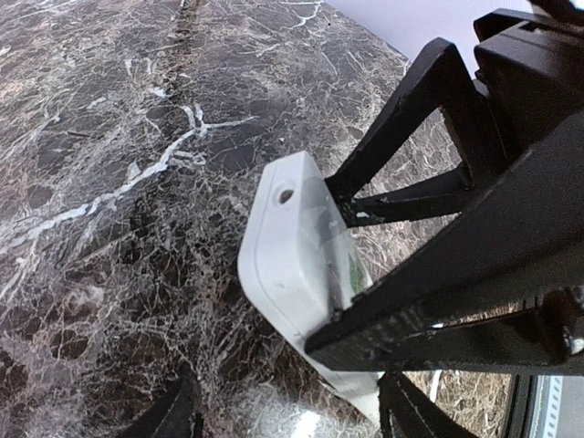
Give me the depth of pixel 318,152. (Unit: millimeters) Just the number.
235

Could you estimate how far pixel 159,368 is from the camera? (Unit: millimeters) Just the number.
127

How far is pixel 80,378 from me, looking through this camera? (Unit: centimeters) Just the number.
11.0

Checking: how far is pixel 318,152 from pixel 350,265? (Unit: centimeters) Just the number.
15.3

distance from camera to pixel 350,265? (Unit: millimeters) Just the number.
98

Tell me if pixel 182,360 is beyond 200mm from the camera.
no

